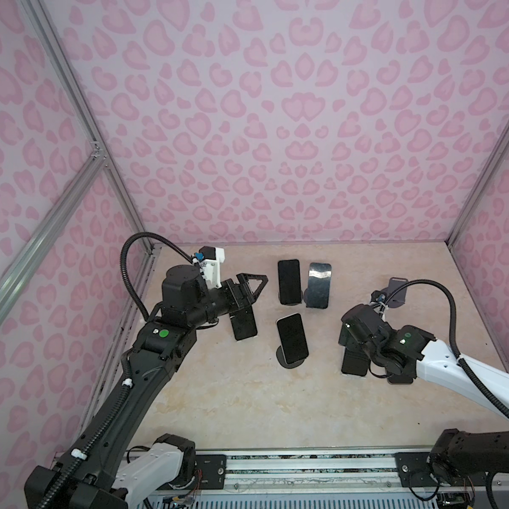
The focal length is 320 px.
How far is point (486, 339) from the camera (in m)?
0.984
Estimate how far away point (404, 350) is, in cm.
55.2
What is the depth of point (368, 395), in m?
0.866
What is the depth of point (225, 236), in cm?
124.3
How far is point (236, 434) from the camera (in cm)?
80.6
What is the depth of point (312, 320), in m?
1.022
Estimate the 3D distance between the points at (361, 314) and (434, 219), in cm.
77.0
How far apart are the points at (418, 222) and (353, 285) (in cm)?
37.2
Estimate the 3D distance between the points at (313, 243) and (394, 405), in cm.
64.2
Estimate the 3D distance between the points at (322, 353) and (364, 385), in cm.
14.6
